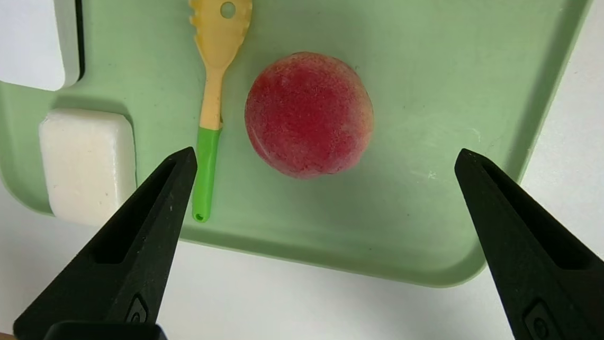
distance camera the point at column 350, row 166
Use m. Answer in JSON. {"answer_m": 0.182}
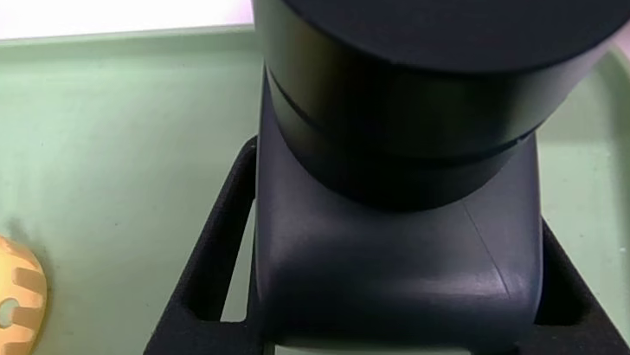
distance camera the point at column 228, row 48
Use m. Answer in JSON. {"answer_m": 0.219}
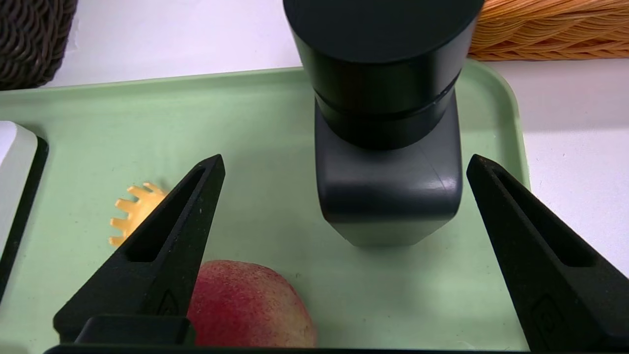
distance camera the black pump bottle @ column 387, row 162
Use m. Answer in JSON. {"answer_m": 0.076}
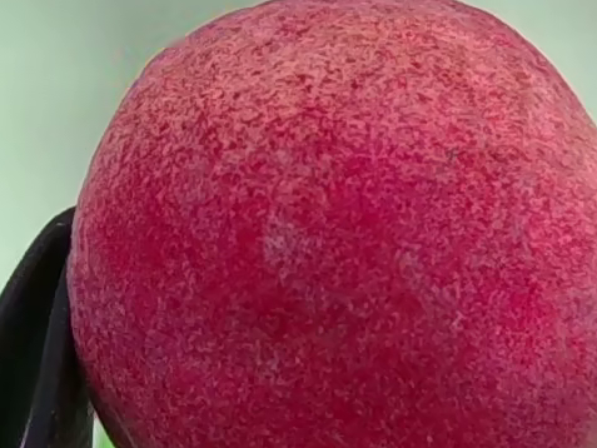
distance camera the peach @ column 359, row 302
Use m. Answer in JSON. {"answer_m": 0.085}
